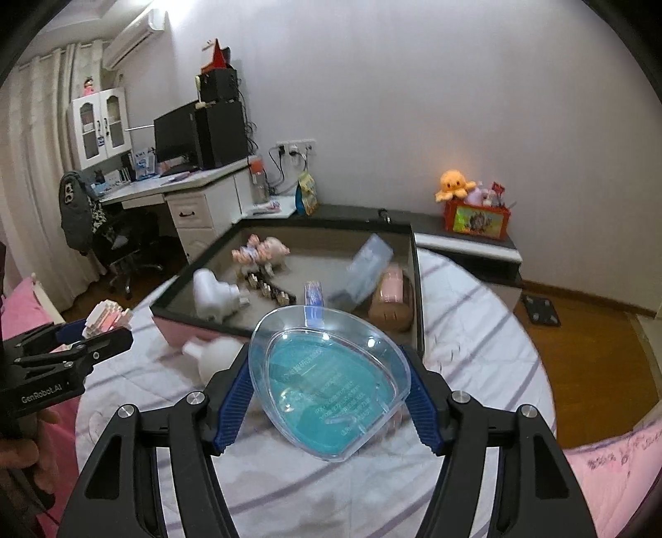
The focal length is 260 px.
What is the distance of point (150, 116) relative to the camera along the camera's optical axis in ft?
4.561

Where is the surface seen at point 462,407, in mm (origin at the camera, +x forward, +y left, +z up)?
(65, -43, -39)

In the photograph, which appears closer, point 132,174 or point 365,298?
point 365,298

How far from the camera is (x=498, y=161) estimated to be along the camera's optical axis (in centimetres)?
99.5

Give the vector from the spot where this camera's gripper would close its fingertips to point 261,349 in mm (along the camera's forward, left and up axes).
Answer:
(-23, 29, 8)

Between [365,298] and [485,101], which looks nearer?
[365,298]

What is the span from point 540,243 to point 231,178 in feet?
6.020

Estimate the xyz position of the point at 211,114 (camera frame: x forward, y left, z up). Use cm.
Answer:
(99.4, 58.3, 86.4)

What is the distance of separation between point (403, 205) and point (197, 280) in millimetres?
1287

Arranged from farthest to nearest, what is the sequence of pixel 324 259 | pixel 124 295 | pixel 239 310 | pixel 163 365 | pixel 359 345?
pixel 124 295
pixel 324 259
pixel 239 310
pixel 163 365
pixel 359 345

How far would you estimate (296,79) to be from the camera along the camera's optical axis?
3.481ft

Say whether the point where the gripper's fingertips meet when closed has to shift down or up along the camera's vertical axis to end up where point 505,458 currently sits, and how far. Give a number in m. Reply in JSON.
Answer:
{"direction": "down", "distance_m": 0.019}

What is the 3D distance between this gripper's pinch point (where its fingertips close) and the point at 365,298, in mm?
155

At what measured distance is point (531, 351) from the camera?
21.5cm

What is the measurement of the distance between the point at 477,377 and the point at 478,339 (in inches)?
1.99

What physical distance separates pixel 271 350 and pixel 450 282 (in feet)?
0.950

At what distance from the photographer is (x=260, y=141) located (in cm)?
135.0

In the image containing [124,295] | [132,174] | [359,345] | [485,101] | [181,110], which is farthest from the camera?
[132,174]

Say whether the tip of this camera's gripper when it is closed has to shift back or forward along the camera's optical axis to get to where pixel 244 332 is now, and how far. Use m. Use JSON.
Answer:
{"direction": "forward", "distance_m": 0.072}

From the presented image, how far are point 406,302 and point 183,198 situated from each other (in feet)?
4.048

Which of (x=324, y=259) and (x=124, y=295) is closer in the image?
(x=324, y=259)

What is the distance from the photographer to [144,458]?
0.049 metres

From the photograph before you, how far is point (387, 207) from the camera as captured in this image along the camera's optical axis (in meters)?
1.372

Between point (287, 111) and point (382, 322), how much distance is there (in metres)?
1.409

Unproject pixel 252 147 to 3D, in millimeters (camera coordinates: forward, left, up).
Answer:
(1378, 456, 849)

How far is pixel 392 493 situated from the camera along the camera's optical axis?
0.437ft

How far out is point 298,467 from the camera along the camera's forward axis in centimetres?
15.7
